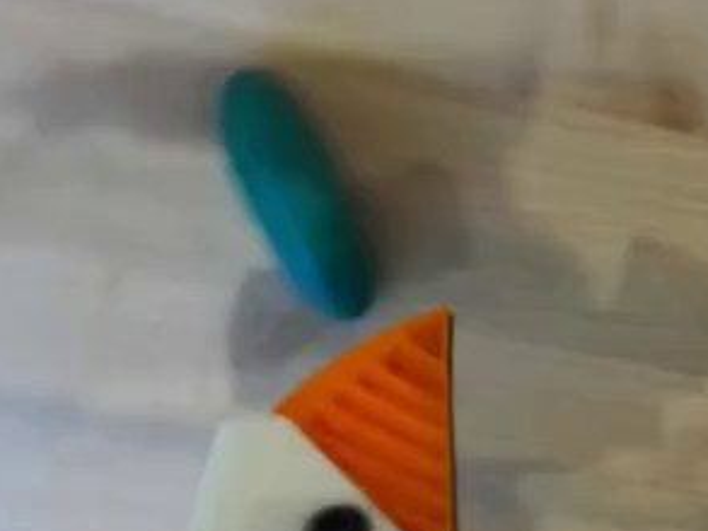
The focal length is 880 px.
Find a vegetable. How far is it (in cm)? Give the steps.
Location: (288, 191)
Edges: (235, 72), (356, 314)
Apparent span = √((356 − 235)² + (314 − 72)²) = 271 px
True span ≈ 8.8 cm
Distance from the camera = focal length × true span ÷ apparent span = 880 × 8.8 ÷ 271 = 28.6 cm
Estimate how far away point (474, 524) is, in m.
0.344
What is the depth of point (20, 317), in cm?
29.9
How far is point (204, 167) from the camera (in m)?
0.303
